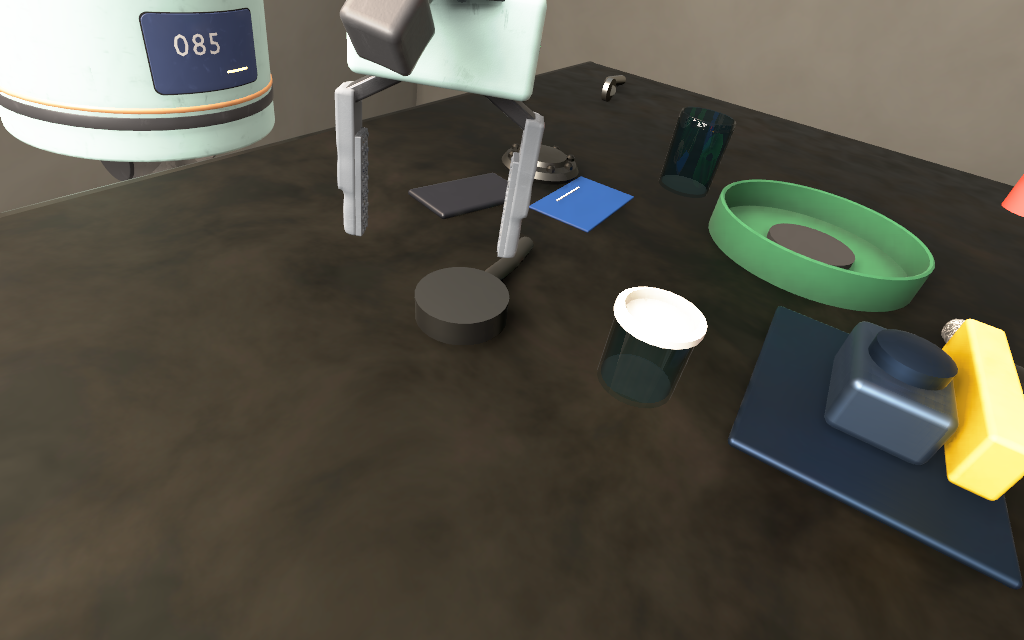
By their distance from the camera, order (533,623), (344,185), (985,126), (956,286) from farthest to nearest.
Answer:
(985,126) > (956,286) > (344,185) > (533,623)

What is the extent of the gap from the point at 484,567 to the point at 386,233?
14.00 inches

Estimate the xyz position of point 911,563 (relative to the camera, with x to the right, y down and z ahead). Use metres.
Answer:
(0.243, 0.148, 0.335)

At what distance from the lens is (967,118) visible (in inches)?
85.42

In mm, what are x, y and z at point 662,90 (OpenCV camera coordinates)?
(341, -520, 1249)

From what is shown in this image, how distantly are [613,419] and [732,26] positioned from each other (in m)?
2.617

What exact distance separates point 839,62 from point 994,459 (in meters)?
2.523

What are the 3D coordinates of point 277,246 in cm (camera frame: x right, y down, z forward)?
(-21.3, -6.7, 50.1)

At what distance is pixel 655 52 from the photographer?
264.3cm

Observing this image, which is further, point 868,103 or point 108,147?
point 868,103

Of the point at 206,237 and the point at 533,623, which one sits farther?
the point at 206,237

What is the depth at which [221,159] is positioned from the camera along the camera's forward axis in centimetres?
62.4

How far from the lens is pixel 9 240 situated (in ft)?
1.467

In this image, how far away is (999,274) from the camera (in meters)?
0.712

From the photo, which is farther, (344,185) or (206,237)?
(206,237)

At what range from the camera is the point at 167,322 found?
400mm

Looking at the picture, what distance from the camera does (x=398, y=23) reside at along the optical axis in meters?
0.188

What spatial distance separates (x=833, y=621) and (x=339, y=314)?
38.0cm

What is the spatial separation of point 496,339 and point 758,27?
256.6 cm

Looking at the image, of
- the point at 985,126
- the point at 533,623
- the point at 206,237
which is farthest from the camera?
the point at 985,126

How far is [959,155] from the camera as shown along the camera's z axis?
2.233m

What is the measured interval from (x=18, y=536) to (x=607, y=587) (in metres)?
0.293

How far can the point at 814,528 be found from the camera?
34.5cm
